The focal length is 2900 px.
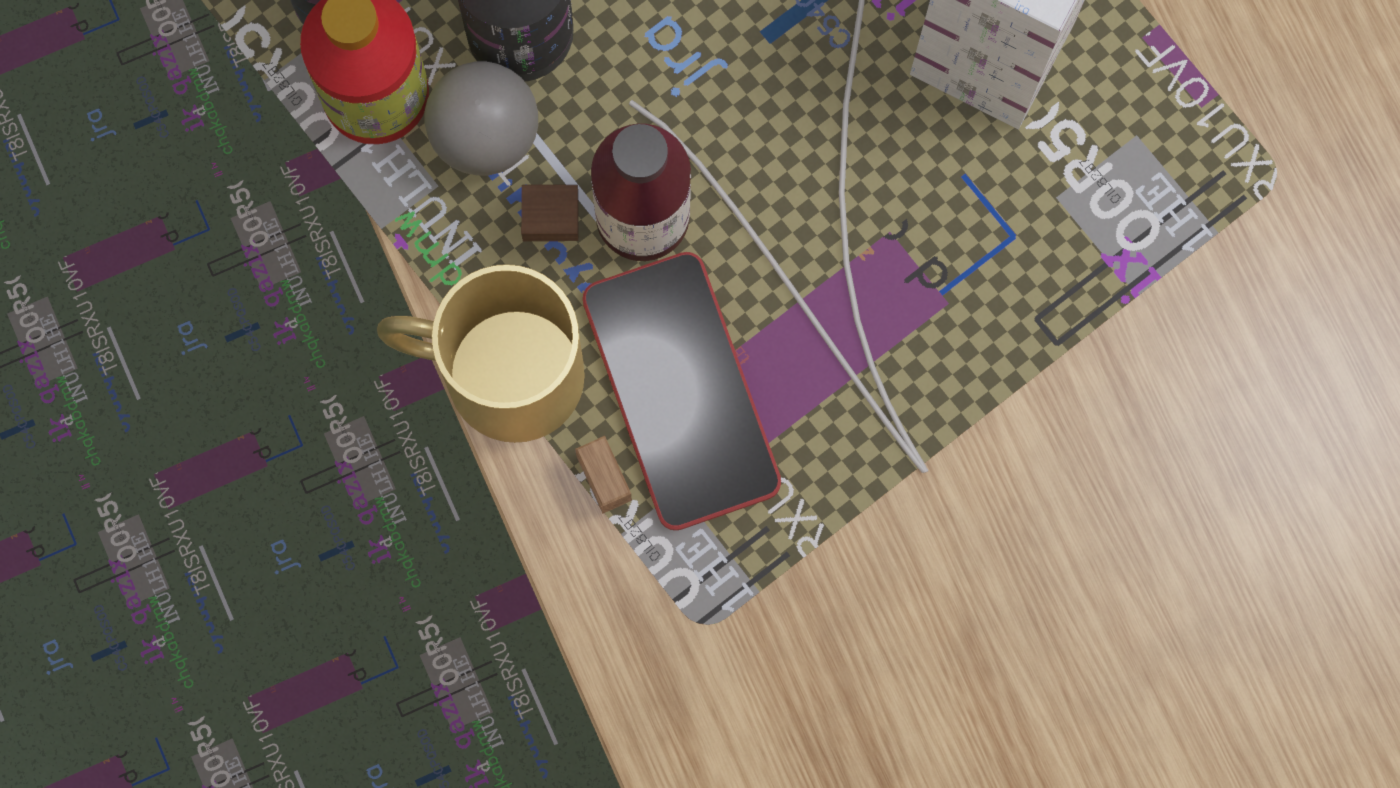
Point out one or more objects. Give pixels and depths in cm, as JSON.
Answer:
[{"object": "block", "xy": [603, 474], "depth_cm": 166.6}, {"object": "bottle", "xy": [641, 191], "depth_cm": 160.4}]

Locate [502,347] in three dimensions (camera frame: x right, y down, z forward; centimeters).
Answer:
(-11.6, -2.7, 170.6)

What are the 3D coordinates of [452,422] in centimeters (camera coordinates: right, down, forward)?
(-20.2, 2.3, 237.2)

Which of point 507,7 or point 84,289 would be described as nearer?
point 507,7

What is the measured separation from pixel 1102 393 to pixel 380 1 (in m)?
0.478

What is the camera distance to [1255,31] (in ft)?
5.748

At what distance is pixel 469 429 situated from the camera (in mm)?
1702

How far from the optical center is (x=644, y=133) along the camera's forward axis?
158.6cm

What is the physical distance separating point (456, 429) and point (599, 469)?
71.8 centimetres

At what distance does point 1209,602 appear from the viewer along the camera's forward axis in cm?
168.7

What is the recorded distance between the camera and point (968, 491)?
169.8cm

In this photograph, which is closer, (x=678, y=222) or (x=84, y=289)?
(x=678, y=222)

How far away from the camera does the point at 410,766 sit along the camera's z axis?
2.319 meters

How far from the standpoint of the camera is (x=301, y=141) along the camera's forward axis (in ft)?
7.921

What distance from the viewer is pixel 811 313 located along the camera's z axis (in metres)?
1.712

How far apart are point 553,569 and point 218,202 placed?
2.705 feet

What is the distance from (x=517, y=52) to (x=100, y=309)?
2.668ft

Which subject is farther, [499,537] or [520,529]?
[499,537]
